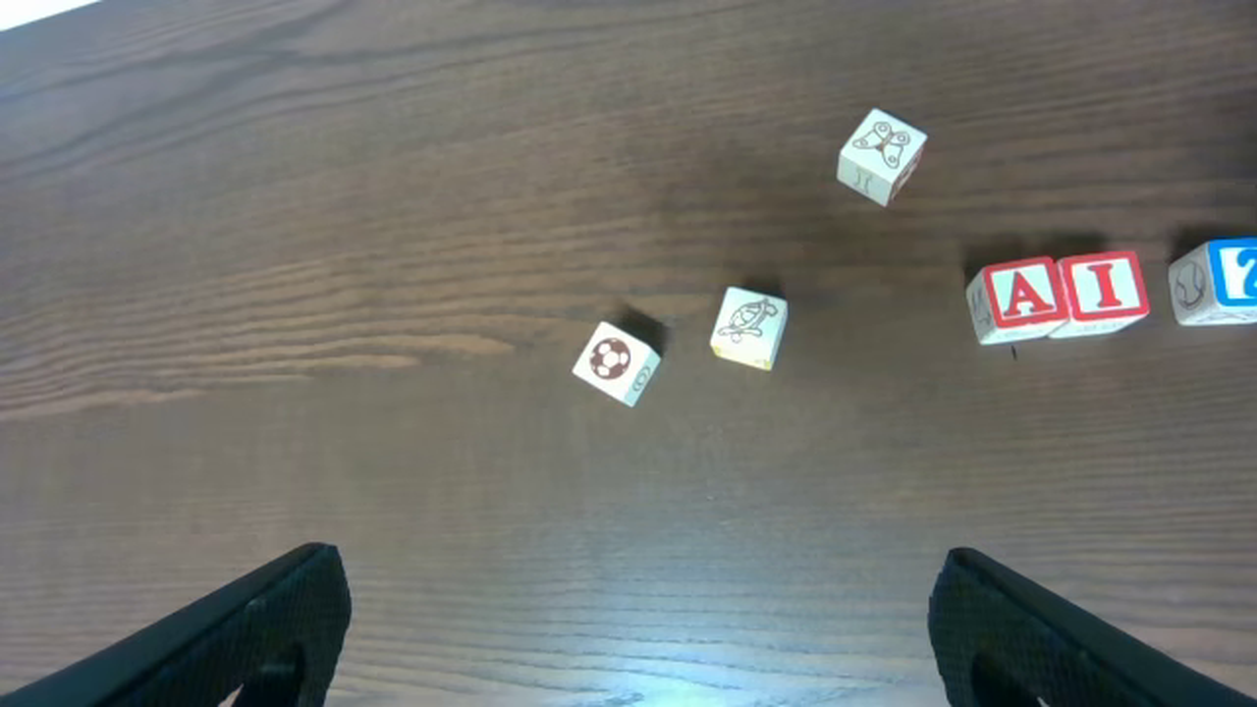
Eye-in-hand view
> Am I right that the white block at pixel (617, 364) is wider than 5.5 centimeters? Return a boolean.
false
